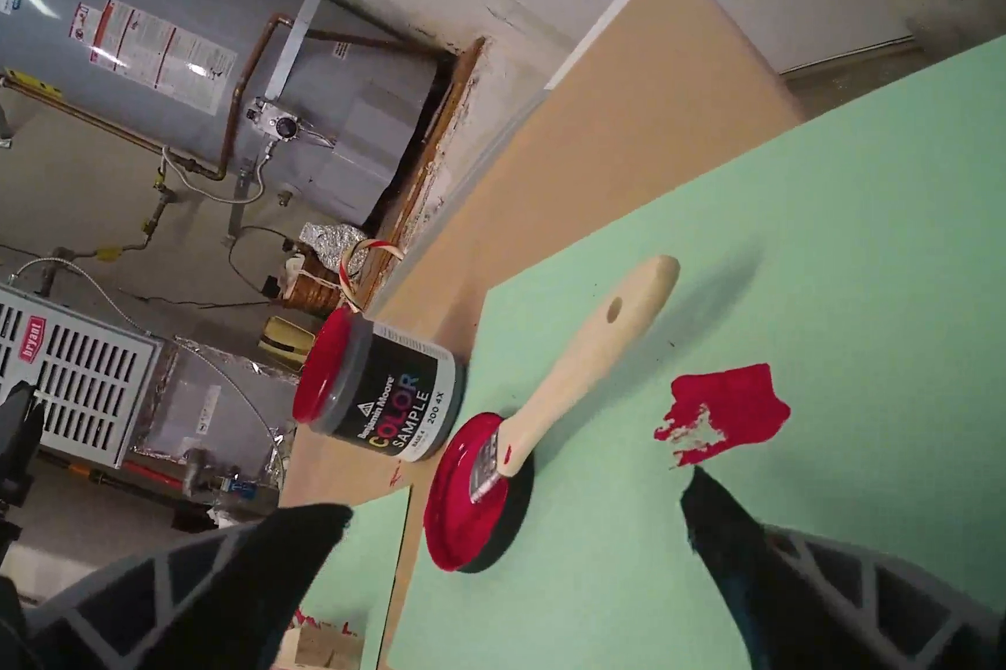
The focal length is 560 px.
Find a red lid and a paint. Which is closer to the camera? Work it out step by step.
Red lid: at (324, 362), depth: about 29.9 cm
Paint: at (721, 410), depth: about 16.3 cm
Comparison: 16.3 < 29.9
Closer: paint
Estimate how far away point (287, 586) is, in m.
0.094
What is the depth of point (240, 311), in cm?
206.8
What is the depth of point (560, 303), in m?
0.267
